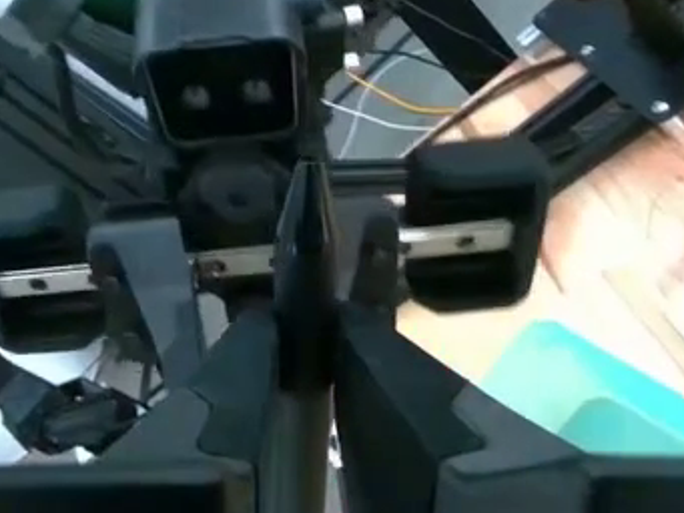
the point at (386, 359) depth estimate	86 mm
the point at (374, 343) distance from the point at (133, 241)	101 mm
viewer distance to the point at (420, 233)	192 mm
